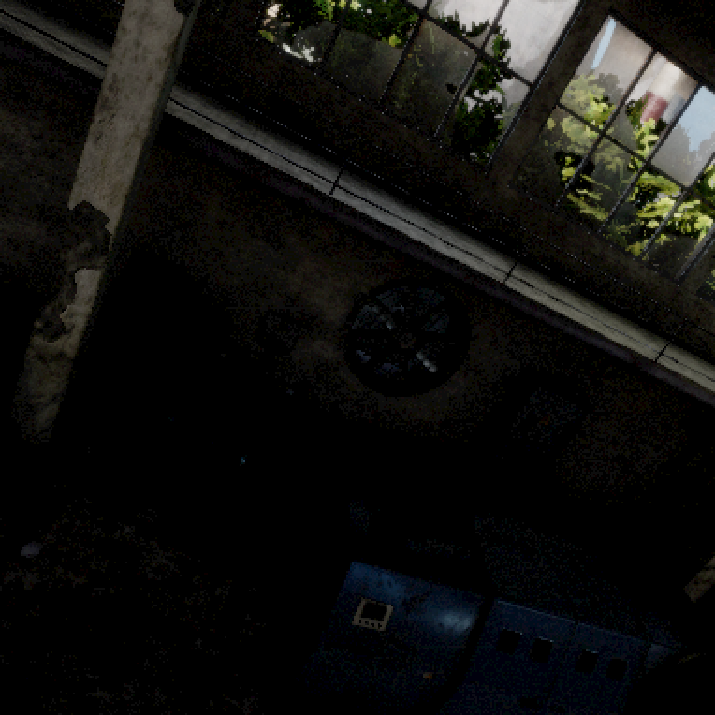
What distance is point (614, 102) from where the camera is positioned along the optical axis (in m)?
17.3

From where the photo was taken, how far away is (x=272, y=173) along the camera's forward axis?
6.60 m

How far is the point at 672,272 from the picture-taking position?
46.1 feet

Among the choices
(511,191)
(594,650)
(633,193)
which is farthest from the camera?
(633,193)

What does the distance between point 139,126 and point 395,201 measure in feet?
12.8

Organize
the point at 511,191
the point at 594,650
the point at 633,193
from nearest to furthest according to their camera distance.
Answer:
the point at 594,650
the point at 511,191
the point at 633,193

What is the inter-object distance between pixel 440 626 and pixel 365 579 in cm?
95

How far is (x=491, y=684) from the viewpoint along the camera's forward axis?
565cm

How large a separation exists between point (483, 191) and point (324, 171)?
8.90ft

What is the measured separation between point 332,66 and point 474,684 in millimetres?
20900

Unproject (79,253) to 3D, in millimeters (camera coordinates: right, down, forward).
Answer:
(-2746, -1013, 6331)

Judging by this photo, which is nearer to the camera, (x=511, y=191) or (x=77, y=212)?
(x=77, y=212)

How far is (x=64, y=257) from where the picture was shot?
635cm

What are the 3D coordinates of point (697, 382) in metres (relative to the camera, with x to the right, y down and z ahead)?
(4.82, 0.37, 8.07)

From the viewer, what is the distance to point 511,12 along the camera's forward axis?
66737mm

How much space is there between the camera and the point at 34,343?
21.7ft

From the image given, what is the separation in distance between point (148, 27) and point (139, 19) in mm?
85

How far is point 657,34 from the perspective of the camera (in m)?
8.40

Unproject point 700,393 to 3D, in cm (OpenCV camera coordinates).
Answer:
(501, 54, 830)

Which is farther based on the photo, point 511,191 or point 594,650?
point 511,191

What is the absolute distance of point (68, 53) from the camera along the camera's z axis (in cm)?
632

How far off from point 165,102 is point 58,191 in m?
3.68
